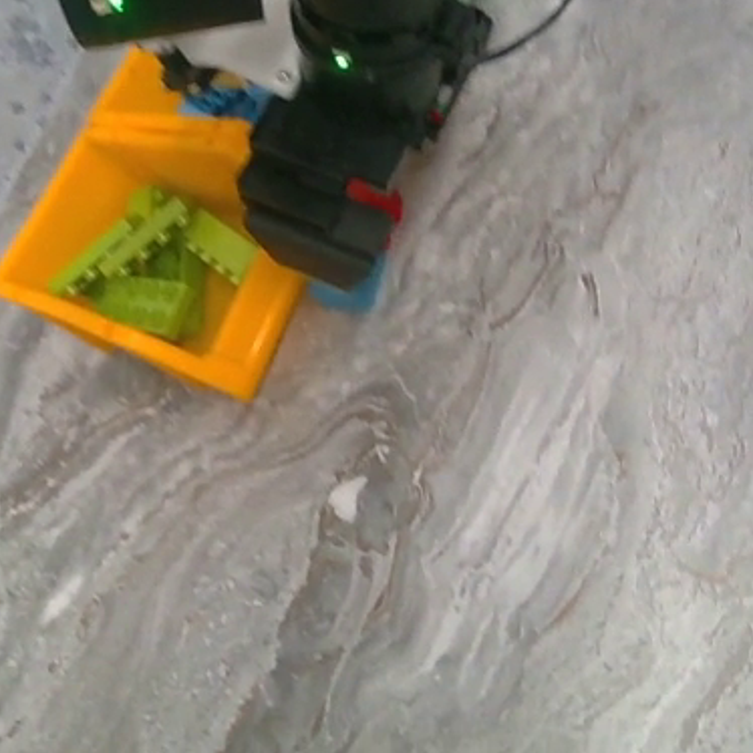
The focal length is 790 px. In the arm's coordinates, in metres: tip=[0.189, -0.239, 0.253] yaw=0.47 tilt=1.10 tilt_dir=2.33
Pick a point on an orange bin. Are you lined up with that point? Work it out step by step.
Orange bin: at (133, 145)
Where the gripper would land, going straight down: (713, 720)
Error right in the picture ~ -0.241 m
Error up in the picture ~ 0.295 m
Picture right, in the arm's axes = (cos(yaw), sin(yaw)) = (cos(0.47), sin(0.47)) = (0.892, 0.453)
Picture up, in the arm's axes = (-sin(yaw), cos(yaw)) = (-0.453, 0.892)
Move = error right * picture right + error up * picture up = -0.241 * (0.892, 0.453) + 0.295 * (-0.453, 0.892) = (-0.349, 0.154) m
Goal = tip + move = (0.189, -0.239) + (-0.349, 0.154) = (-0.160, -0.085) m
Length of the move = sqrt((-0.349)**2 + 0.154**2) = 0.381 m
Lined up (within 0.02 m)? 0.381 >= 0.02, so no
